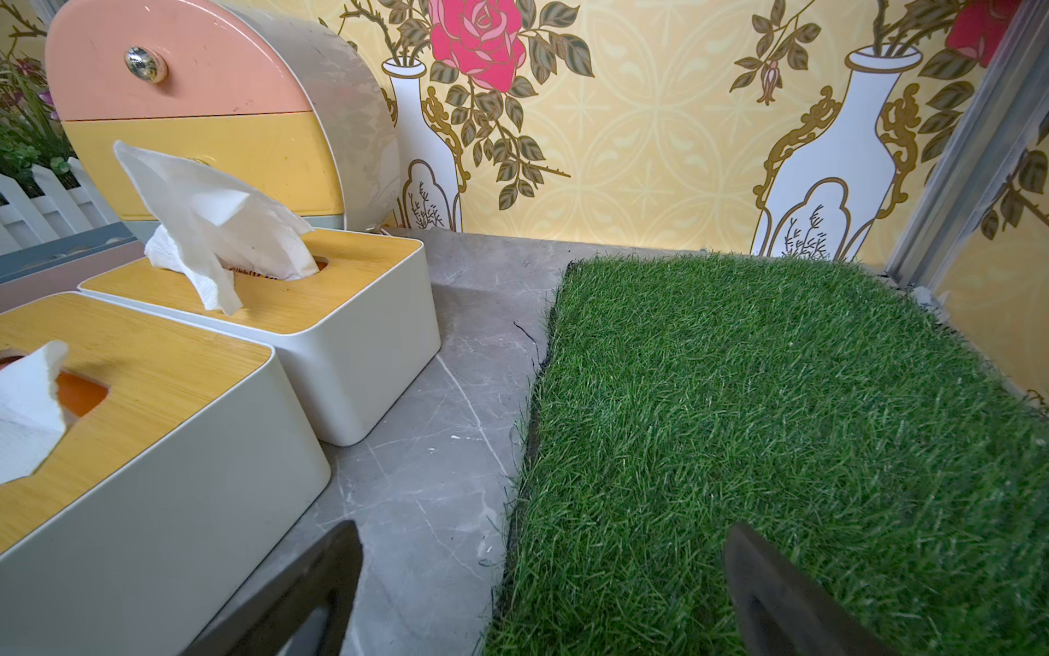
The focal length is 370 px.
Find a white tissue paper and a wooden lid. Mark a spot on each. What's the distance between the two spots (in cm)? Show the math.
White tissue paper: at (227, 226), depth ≈ 21.5 cm
Wooden lid: at (165, 365), depth ≈ 18.9 cm
Offset across the image ≈ 7.4 cm
Depth offset = 21.5 − 18.9 = 2.6 cm
Total distance = √(offset across the image² + depth offset²) = √(7.4² + 2.6²) = 7.8 cm
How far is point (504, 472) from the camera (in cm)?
24.0
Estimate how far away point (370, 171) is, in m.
0.420
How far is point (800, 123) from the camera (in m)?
0.422
